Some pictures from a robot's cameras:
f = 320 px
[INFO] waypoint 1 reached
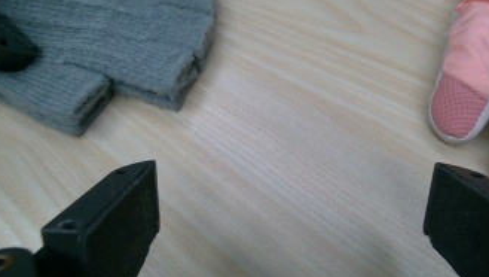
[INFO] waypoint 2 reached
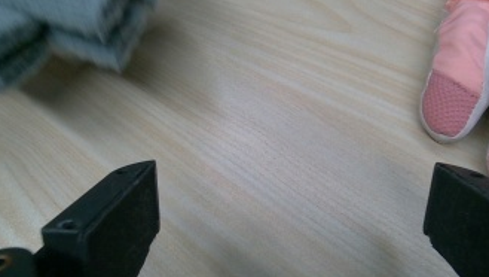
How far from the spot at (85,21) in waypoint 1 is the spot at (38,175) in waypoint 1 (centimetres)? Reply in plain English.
7.9 centimeters or so.
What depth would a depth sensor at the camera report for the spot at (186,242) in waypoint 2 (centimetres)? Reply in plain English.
That's 12.2 centimeters.
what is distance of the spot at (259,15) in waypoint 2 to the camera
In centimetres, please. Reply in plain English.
I'd estimate 18.3 centimeters.
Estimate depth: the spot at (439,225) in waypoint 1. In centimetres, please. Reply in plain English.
Close to 8.4 centimeters.
